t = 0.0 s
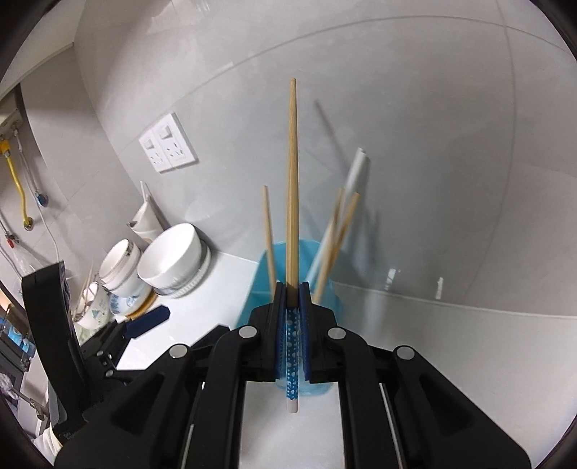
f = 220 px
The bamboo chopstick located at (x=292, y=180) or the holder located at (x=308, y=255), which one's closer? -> Should be the bamboo chopstick.
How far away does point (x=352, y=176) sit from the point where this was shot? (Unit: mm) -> About 187 millimeters.
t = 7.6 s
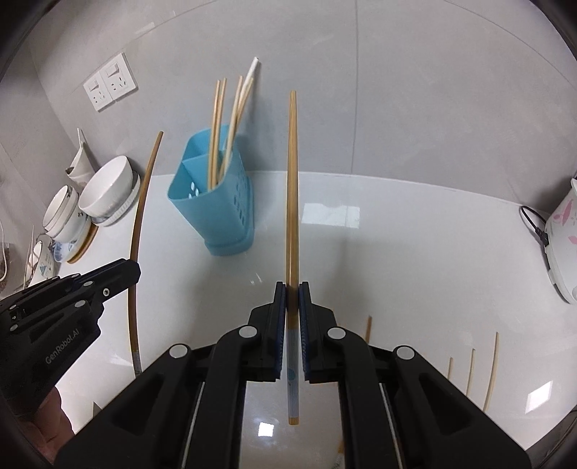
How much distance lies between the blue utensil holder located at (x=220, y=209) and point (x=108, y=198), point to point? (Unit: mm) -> Best guess: 343 millimeters.
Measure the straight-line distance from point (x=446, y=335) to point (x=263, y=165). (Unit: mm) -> Around 421 millimeters, point to point.
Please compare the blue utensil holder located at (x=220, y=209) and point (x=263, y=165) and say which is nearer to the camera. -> The blue utensil holder located at (x=220, y=209) is the nearer one.
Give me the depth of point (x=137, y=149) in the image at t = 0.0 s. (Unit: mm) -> Depth: 366 millimeters.
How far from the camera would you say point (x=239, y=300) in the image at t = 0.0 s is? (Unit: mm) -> Approximately 401 millimeters.
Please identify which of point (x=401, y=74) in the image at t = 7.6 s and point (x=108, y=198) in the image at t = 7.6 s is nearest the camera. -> The nearer one is point (x=401, y=74) in the image at t = 7.6 s.
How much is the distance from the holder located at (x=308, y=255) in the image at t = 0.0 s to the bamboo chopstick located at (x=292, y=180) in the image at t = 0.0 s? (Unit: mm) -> Around 143 millimeters.
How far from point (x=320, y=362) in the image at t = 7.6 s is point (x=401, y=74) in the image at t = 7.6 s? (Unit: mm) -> ~321 millimeters
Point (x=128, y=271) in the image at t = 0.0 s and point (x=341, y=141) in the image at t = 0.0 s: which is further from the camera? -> Point (x=128, y=271) in the image at t = 0.0 s sits farther back.
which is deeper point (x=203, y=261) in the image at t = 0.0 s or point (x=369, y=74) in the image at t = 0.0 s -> Point (x=203, y=261) in the image at t = 0.0 s.
